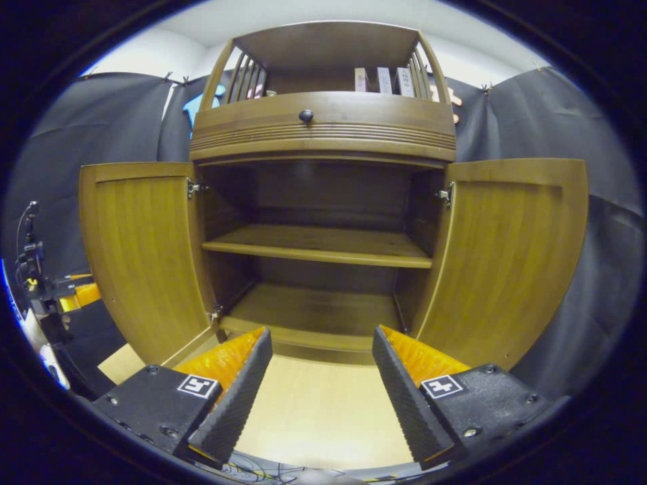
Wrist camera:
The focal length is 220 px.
The surface at (205, 150) — depth in cm?
37.6
Let me know the depth of the surface at (290, 196). (Unit: cm)
76.7
Say which is nearer to the lens: the surface at (352, 154) or the surface at (395, 240).
surface at (352, 154)
Of the surface at (317, 300) and the surface at (450, 378), which sits deeper in the scene?
surface at (317, 300)
Need depth of the surface at (462, 128) from the camera. (Unit: cm)
75.0
I need the actual distance from the surface at (450, 378) to the surface at (317, 300), not the on-screen one. (Unit: cm)
71.4
